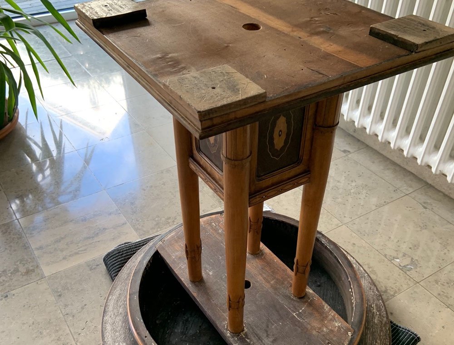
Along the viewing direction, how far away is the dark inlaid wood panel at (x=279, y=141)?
4.5 feet

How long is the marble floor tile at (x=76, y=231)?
1.0 feet

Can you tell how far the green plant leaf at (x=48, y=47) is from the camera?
7.6 feet

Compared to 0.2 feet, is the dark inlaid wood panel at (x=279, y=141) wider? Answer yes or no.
Yes

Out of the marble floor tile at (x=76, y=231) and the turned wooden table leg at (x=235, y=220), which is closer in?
The turned wooden table leg

